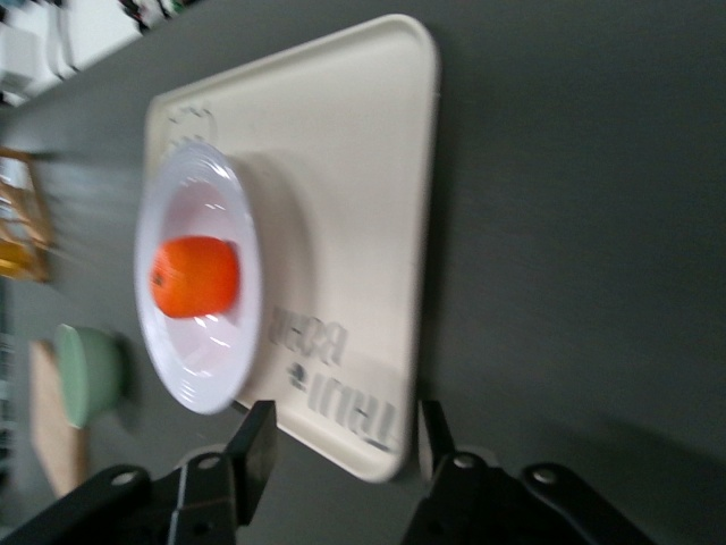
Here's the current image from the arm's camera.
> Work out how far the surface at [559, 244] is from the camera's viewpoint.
About 0.188 m
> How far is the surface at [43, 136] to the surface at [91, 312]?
About 0.444 m
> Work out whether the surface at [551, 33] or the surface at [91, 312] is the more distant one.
The surface at [91, 312]
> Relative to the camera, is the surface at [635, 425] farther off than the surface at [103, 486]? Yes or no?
Yes
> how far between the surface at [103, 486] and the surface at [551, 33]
About 0.226 m
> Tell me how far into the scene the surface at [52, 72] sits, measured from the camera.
About 0.851 m
